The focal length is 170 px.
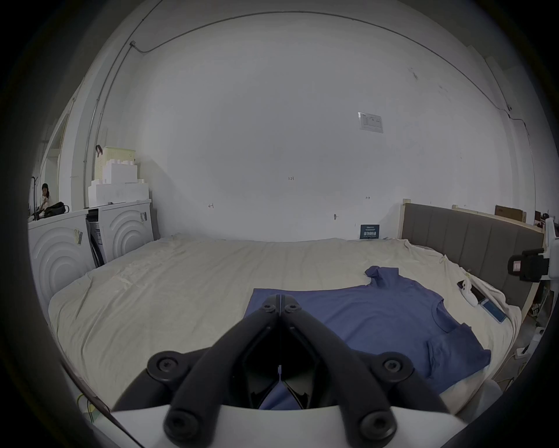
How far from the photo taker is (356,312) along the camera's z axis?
0.422 meters

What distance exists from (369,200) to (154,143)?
2.015 meters

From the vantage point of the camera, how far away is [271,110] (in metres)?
1.085

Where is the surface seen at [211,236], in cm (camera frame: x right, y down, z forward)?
(-57.2, 9.9, 129.5)

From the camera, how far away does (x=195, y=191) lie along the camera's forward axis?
123.9cm

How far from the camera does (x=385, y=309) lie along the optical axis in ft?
1.349

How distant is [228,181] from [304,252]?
77.8 cm

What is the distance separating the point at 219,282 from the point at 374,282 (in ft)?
1.996

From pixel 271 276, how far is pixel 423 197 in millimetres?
1479

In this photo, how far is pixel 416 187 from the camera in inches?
43.59

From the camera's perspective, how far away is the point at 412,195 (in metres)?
1.124

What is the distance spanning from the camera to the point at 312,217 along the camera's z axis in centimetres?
122.0

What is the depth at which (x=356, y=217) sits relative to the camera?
1.199 metres

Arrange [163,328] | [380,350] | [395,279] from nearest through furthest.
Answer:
[380,350]
[163,328]
[395,279]

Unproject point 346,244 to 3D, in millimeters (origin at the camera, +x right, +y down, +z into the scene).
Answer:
(447, 136, 1058)

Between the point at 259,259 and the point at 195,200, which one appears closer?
the point at 259,259

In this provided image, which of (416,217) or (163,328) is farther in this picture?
(416,217)

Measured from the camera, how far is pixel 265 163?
3.835 ft

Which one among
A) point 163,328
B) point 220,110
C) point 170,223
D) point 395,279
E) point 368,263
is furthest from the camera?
point 170,223

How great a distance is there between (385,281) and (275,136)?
1.149 meters

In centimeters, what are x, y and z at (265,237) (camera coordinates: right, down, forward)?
(-11.3, 10.1, 126.5)

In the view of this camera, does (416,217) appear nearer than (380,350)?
No

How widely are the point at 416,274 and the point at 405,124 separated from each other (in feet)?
4.273
